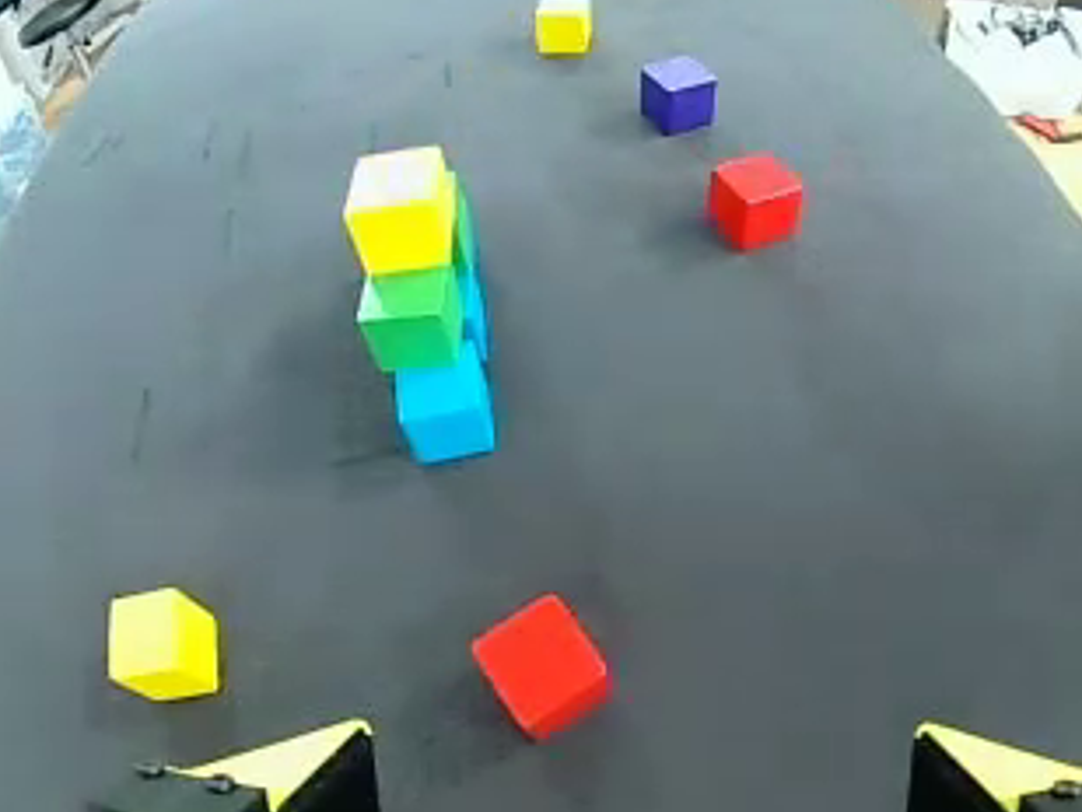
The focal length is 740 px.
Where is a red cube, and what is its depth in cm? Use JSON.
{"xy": [541, 659], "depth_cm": 20.5}
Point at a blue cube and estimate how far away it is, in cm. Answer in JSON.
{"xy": [446, 418], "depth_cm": 24.9}
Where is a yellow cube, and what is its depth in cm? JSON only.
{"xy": [159, 628], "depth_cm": 20.5}
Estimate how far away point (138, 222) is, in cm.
34.9
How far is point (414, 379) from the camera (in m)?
0.251
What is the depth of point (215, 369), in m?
0.293
